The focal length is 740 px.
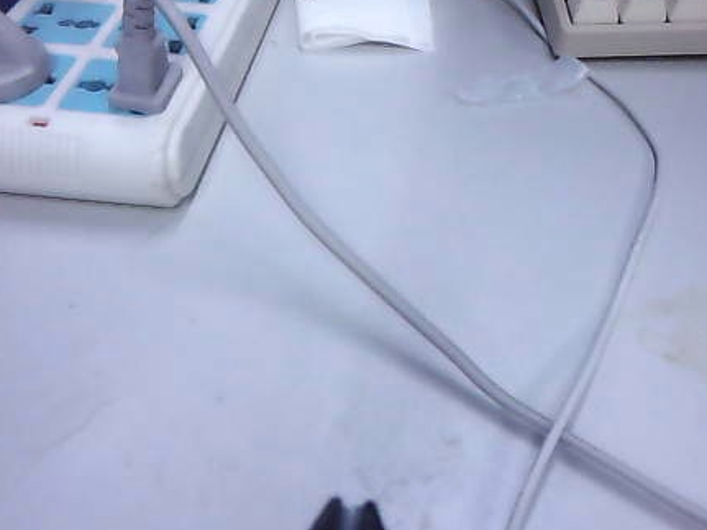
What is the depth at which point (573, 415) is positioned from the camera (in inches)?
9.16

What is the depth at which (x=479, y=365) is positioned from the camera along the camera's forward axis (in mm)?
246

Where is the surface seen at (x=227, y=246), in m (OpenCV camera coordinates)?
(-0.047, -0.007, 0.283)

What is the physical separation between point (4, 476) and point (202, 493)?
2.22 inches

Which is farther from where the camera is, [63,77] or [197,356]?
[63,77]

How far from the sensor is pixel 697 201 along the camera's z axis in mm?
297

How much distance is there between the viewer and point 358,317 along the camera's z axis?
25.9cm

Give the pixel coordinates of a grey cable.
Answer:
(383, 292)

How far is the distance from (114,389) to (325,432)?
0.068 metres

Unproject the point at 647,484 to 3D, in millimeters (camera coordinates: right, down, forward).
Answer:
(86, 64, 216)

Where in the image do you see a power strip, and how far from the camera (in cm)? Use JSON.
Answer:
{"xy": [99, 66], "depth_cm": 30.2}

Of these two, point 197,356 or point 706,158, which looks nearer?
point 197,356

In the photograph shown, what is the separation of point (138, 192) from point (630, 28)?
0.794 feet

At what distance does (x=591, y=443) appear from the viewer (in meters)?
0.226

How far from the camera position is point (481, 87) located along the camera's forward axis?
0.351m

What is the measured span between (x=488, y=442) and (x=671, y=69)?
235mm

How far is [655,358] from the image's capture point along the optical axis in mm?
246

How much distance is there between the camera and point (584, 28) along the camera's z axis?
1.154ft
